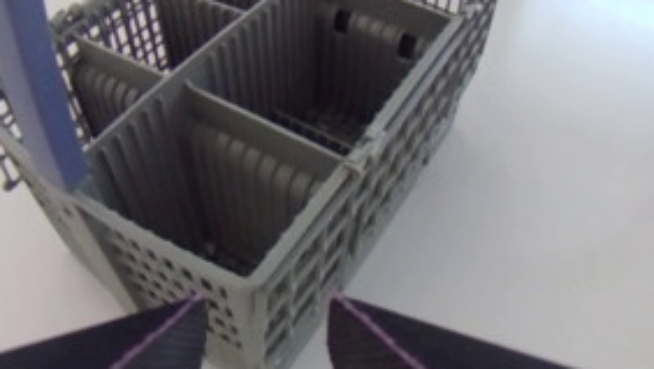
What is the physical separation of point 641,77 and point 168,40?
37.7 cm

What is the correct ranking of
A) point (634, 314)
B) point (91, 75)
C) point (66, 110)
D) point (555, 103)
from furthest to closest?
point (555, 103) > point (634, 314) > point (91, 75) > point (66, 110)

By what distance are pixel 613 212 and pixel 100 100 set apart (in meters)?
0.301

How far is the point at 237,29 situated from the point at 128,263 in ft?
0.334

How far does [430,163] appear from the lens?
1.039 feet

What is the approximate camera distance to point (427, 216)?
292 mm

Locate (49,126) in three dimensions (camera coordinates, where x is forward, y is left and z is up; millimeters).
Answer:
(127, 74, 16)

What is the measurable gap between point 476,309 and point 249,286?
0.161m

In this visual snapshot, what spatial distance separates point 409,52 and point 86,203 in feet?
0.547

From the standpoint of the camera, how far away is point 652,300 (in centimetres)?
26.3

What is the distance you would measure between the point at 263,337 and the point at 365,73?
0.500 feet

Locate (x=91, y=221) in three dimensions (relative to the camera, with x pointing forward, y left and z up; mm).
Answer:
(157, 76, -12)

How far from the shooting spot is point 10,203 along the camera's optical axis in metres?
0.285

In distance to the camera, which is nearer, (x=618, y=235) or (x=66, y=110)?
(x=66, y=110)

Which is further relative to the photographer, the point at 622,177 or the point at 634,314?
the point at 622,177

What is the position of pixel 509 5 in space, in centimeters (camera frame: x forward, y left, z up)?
(43.5, -16.6, 15.9)

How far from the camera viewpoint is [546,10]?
1.429 ft

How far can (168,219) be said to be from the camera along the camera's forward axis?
21.0 cm

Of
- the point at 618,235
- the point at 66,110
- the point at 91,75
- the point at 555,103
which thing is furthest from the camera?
the point at 555,103

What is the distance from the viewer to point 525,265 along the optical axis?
27.6 cm

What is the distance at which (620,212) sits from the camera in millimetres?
301

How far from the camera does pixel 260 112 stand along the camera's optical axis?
0.801 ft

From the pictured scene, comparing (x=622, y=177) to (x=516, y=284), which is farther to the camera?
(x=622, y=177)
